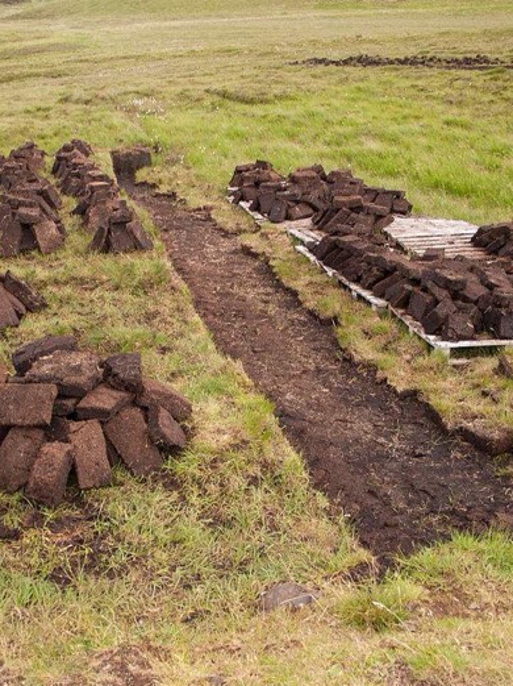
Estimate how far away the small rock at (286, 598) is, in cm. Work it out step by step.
Edge pixels: (258, 601), (314, 595)
Physical span ≈ 35.5 cm
Apparent span = √((314 − 258)² + (601 − 595)²) = 56 px
Focal length ≈ 670 px
Depth = focal length × physical span / apparent span = 670 × 35.5 / 56 = 424.7 cm
